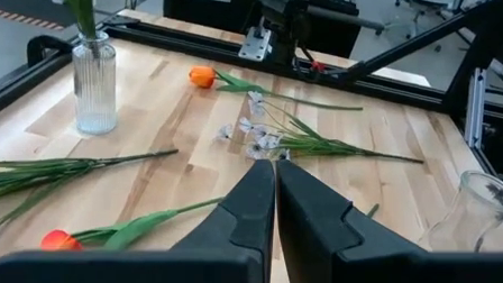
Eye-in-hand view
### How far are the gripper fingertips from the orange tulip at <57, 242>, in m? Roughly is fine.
0.29

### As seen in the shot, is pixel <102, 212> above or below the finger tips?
below

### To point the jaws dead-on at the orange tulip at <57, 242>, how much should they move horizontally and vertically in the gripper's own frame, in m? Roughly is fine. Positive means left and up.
(0.17, -0.16)

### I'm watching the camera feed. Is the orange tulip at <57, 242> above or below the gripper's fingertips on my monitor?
below

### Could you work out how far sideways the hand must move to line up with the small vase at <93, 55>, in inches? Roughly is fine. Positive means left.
8

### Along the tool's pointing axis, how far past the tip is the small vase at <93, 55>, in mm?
342

